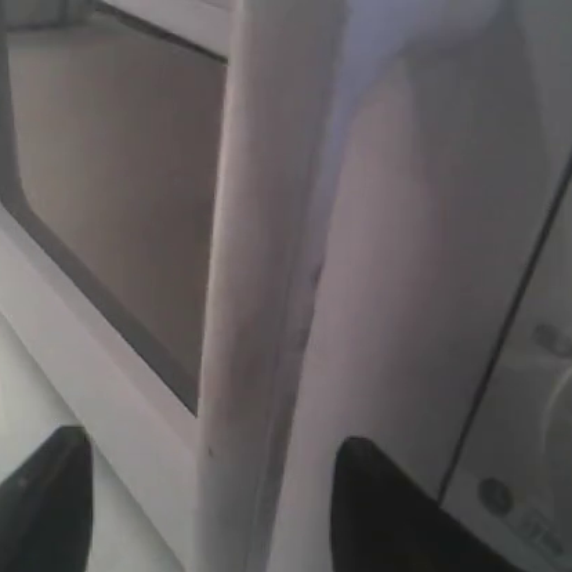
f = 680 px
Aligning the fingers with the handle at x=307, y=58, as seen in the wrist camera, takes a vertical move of 7 centimetres up.
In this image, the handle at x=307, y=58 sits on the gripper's right.
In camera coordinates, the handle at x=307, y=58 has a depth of 9 centimetres.
